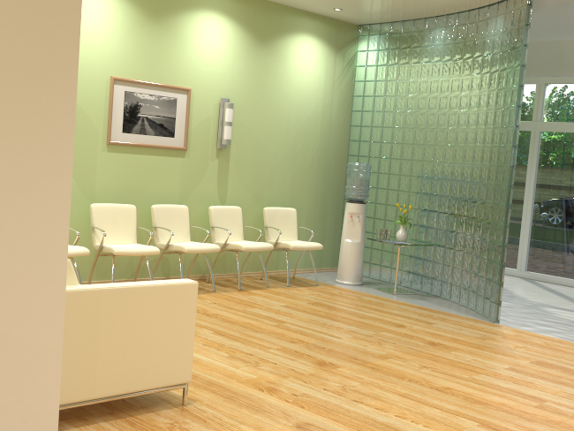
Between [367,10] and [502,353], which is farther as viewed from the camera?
[367,10]

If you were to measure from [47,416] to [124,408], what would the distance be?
0.98 meters

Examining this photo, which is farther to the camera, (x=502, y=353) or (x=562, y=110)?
(x=562, y=110)

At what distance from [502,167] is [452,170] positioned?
1.14 meters

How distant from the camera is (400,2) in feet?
29.0

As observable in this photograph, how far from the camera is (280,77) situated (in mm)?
9710

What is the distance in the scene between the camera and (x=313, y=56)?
396 inches

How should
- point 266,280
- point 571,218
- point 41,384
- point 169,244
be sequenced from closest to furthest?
1. point 41,384
2. point 169,244
3. point 266,280
4. point 571,218

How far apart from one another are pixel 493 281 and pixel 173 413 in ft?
14.8

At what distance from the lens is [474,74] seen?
8.76 metres

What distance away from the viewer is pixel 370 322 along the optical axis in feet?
24.4

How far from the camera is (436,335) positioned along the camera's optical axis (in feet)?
23.3

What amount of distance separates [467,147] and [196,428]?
18.2ft

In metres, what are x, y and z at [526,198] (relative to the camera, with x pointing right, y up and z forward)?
(3.60, 0.26, 11.58)

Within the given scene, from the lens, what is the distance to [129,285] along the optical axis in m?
4.28

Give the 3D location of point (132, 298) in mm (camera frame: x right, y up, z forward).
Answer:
(-838, -453, 4290)

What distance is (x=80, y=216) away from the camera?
8100mm

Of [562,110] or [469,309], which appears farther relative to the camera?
[562,110]

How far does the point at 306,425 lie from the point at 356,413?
403 mm

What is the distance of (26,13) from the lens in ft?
10.8

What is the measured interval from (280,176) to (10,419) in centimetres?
669

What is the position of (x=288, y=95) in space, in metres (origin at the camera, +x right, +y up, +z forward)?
(0.02, 1.50, 9.83)

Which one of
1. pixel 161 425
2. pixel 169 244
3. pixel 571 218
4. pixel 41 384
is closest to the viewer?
pixel 41 384
